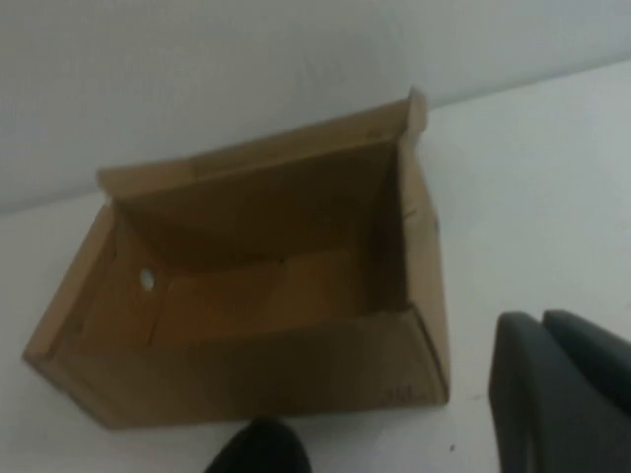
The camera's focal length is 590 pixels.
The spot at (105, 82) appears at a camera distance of 777 mm.
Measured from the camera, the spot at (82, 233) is 902 mm away.
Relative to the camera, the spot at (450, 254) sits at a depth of 584 mm.
